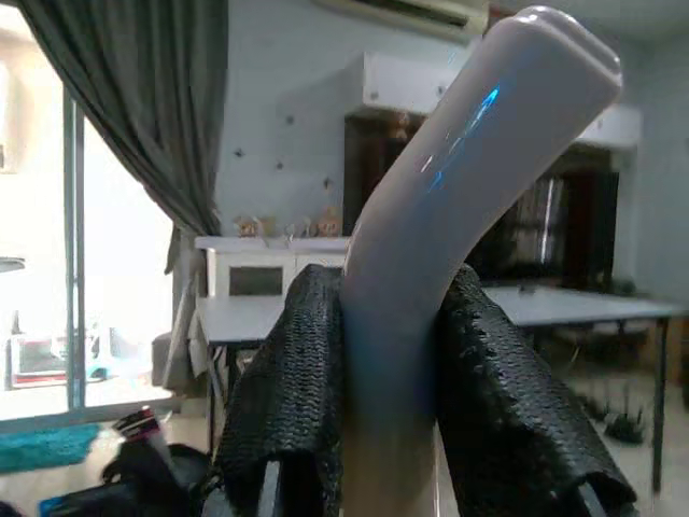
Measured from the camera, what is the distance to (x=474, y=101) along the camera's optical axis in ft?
0.23

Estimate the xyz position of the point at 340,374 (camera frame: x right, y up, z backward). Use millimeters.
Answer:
(-1, -17, -63)

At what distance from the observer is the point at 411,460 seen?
0.08 meters

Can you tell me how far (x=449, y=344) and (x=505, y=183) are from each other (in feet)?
0.09

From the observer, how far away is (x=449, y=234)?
2.84 inches

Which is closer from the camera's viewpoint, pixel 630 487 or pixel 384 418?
pixel 630 487

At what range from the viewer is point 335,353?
6.5cm

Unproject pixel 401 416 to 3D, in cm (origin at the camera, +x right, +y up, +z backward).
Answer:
(1.0, -3.0, -8.0)

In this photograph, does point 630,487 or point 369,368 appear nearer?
point 630,487

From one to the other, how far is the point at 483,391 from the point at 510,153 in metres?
0.04

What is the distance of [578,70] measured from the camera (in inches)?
2.63

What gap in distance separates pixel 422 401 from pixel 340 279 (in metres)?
0.03

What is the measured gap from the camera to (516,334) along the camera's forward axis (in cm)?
7.4

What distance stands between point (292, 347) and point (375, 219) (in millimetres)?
26

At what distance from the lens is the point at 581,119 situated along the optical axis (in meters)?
0.07

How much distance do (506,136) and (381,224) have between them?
24mm

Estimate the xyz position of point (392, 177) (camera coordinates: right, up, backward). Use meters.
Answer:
(0.008, 0.013, -0.077)

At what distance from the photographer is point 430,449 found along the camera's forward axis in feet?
0.28

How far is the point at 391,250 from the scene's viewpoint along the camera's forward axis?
0.07 m

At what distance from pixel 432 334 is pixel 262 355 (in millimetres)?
30
